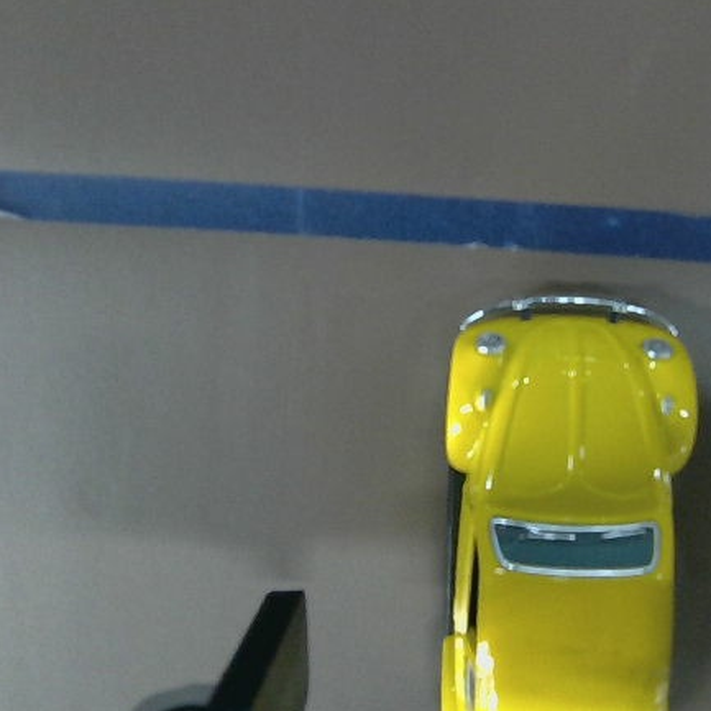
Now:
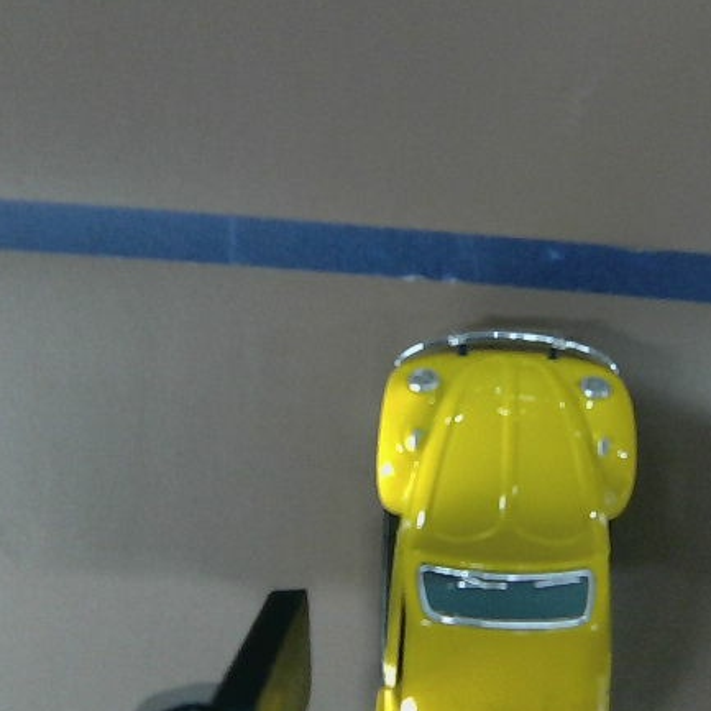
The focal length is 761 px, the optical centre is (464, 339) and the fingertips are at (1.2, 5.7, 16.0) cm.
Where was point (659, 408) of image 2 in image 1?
out of view
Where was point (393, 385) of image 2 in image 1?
[460, 348]
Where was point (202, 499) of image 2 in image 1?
[275, 460]
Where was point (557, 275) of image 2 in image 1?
[615, 241]
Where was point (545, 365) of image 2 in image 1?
[608, 328]
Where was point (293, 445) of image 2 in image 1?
[360, 408]
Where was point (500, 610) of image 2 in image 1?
[570, 559]
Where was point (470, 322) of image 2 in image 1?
[531, 288]
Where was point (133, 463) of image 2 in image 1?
[208, 426]
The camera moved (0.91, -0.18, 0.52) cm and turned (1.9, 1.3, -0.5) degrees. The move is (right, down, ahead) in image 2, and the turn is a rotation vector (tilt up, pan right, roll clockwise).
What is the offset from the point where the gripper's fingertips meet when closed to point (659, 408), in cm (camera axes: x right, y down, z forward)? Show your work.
In image 1: out of view, so can't triangulate
Depth ≈ 16.0 cm
Right of the camera = (x - centre x) · depth / focal length = (659 - 464) · 16.0 / 761 = 4.1 cm
Down from the camera = (y - centre y) · depth / focal length = (408 - 339) · 16.0 / 761 = 1.5 cm
From the fingertips = (right, down, depth) - fingertips = (4.1, 1.5, 16.0) - (1.2, 5.7, 16.0) = (2.9, -4.2, 0.0) cm
Between the fingers? no
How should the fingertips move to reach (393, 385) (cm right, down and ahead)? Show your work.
In image 1: (460, 348)
Lens distortion: small
With the camera's turn undone = (460, 348) rotated by (-1.9, -1.3, 0.5) degrees = (443, 373)
Parallax in x = 443 - 393 = 50 px
Pixels from centre = 443 - 464 = -21 px
Depth = (focal length · move right - pixels from centre · move ahead) / parallax = (761 · 0.91 - (-21) · 0.52) / 50 = (692.51 - (-10.92)) / 50 = 703.43 / 50 = 14.1 cm
Right of the camera = (x - centre x) · depth / focal length = (393 - 464) · 14.1 / 761 = -1.3 cm
Down from the camera = (y - centre y) · depth / focal length = (385 - 339) · 14.1 / 761 = 0.9 cm
From the fingertips = (right, down, depth) - fingertips = (-1.3, 0.9, 14.1) - (1.2, 5.7, 16.0) = (-2.5, -4.8, -1.9) cm
Between the fingers? no
